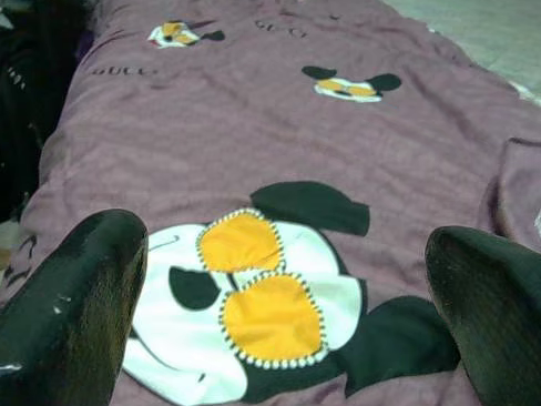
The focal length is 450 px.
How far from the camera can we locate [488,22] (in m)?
1.043

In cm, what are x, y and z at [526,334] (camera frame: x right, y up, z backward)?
(3.8, -1.9, -6.7)

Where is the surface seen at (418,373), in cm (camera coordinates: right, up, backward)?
(8.7, -10.0, -26.5)

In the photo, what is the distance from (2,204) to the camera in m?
0.944

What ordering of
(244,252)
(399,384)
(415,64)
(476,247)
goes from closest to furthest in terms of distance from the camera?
(476,247) < (399,384) < (244,252) < (415,64)

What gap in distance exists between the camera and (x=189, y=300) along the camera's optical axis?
0.304 metres

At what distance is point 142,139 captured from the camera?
48.8 cm

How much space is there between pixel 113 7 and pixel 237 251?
0.757 meters

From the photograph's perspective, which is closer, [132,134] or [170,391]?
[170,391]

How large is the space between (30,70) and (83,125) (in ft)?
1.764

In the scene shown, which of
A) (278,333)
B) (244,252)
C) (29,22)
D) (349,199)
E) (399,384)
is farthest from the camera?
(29,22)

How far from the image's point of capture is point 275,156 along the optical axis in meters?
0.470

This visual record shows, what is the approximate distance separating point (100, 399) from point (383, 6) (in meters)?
1.072

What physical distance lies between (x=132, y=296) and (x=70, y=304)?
0.031 metres

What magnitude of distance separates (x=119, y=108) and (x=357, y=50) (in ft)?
1.366

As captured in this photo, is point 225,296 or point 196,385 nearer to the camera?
point 196,385

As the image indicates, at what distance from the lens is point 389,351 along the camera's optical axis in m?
0.279

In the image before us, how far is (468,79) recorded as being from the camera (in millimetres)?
673

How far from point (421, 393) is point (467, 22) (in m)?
1.017

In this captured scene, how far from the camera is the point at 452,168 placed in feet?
1.525

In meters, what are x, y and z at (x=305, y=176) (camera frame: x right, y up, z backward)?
(0.034, 0.025, -0.440)

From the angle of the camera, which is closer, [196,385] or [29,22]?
[196,385]

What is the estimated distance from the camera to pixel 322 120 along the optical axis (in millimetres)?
544
